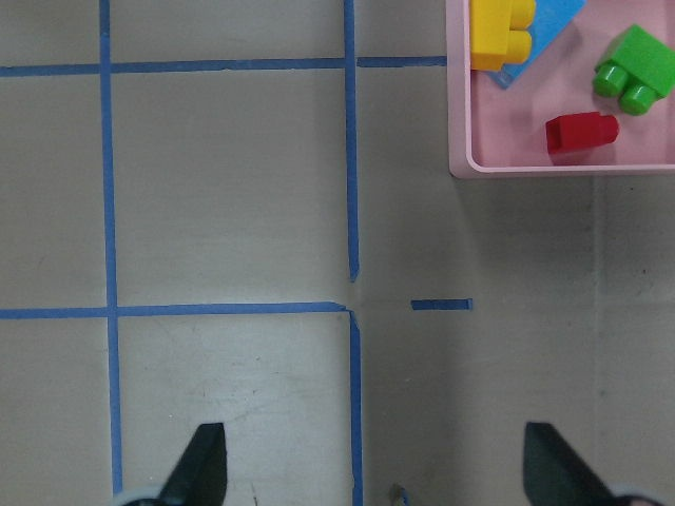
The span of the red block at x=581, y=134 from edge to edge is 1.4 inches.
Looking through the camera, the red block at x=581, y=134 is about 17.5 inches away.
